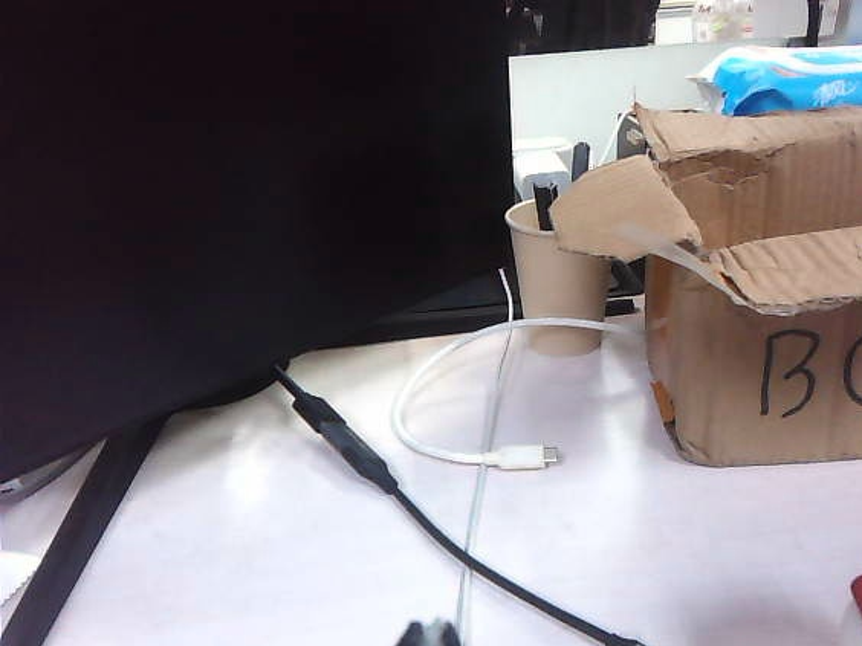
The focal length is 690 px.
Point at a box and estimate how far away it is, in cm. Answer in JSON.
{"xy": [810, 237], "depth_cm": 28.1}
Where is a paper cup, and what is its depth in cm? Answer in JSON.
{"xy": [561, 283], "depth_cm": 44.8}
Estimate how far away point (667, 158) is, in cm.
37.6
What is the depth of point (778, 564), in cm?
30.9
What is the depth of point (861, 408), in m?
0.350
